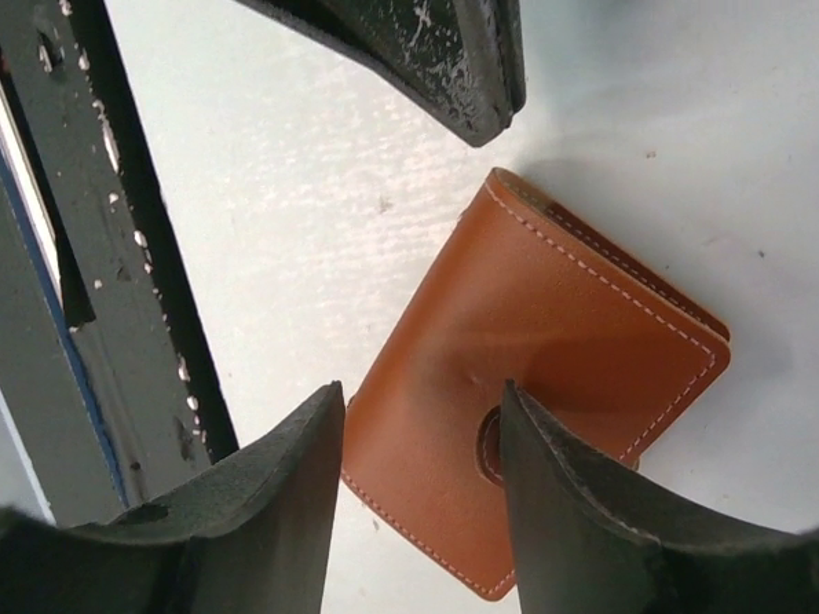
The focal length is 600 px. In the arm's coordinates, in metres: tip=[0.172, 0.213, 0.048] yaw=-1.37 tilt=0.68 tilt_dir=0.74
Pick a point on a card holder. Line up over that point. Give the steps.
Card holder: at (540, 310)
Going straight down, the gripper lands at: (439, 378)
Offset right in the picture ≈ 0.026 m
Offset up in the picture ≈ 0.023 m
Picture right, in the arm's axes = (cos(yaw), sin(yaw)) = (cos(-1.37), sin(-1.37)) = (0.199, -0.980)
Picture up, in the arm's axes = (-sin(yaw), cos(yaw)) = (0.980, 0.199)
Move = offset right · picture right + offset up · picture up = 0.026 · (0.199, -0.980) + 0.023 · (0.980, 0.199) = (0.028, -0.021) m
Target = tip + move = (0.172, 0.213) + (0.028, -0.021) = (0.200, 0.192) m
Distance to move = √(0.028² + (-0.021)²) = 0.035 m
Lined up before the move (within 0.02 m)? 0.035 ≥ 0.02, so no
